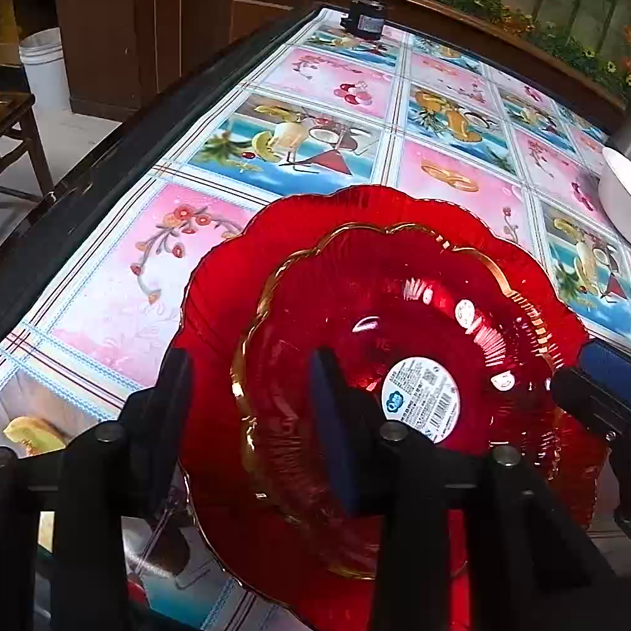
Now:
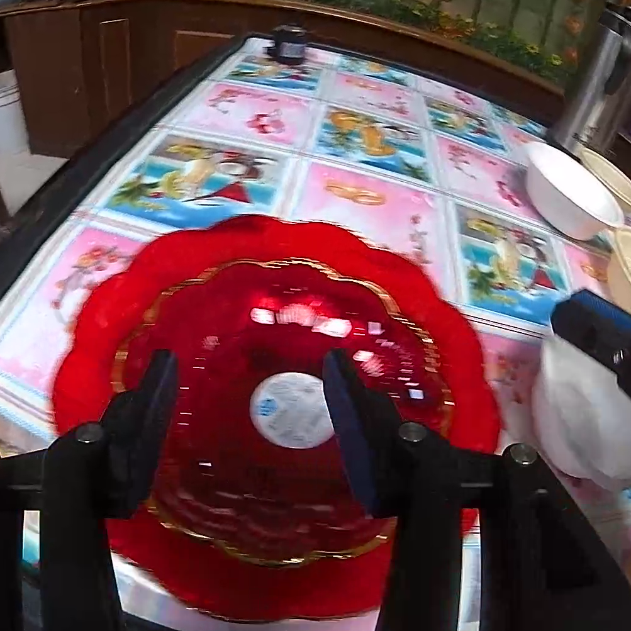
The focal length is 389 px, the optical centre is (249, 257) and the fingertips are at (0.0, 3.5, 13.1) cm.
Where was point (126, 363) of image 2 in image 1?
[251, 338]
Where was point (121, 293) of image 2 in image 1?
[240, 259]
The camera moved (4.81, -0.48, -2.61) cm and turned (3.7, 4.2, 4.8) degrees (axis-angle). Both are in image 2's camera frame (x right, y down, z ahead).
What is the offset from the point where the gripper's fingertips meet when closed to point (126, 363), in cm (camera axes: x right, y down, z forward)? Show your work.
Match in image 1: (251, 338)
Lens distortion: too large to triangulate
Depth by eye ≈ 17.2 cm
Right of the camera ≈ -5.8 cm
Down from the camera ≈ 5.0 cm
Offset = (right, down, depth) - fingertips = (-5.8, 5.0, 17.2) - (0.0, 3.5, 13.1) = (-5.8, 1.5, 4.1) cm
Between the fingers? no
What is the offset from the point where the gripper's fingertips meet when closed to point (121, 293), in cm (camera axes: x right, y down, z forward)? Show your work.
Match in image 1: (240, 259)
Lens distortion: small
Without the rotation = (240, 259) rotated by (-3.7, -4.2, -4.8) degrees = (213, 286)
Parallax in x = 213 - 121 = 92 px
Pixels from centre = 213 - 249 = -36 px
Depth = (focal length × move right - pixels from centre × move ahead) / parallax = (389 × 4.81 - (-36) × (-2.61)) / 92 = (1871.09 - 93.96) / 92 = 1777.13 / 92 = 19.3 cm
Right of the camera ≈ -6.6 cm
Down from the camera ≈ 1.9 cm
Offset = (right, down, depth) - fingertips = (-6.6, 1.9, 19.3) - (0.0, 3.5, 13.1) = (-6.6, -1.6, 6.2) cm
Between the fingers? no
